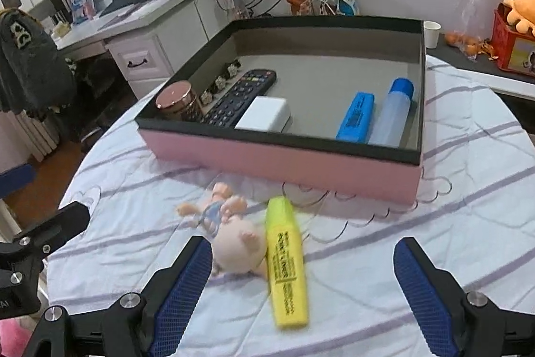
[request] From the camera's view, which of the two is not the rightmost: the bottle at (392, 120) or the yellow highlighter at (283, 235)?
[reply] the yellow highlighter
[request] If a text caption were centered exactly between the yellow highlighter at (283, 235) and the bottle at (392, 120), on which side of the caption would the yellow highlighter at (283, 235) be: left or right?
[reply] left
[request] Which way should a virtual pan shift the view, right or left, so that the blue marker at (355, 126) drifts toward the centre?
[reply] right
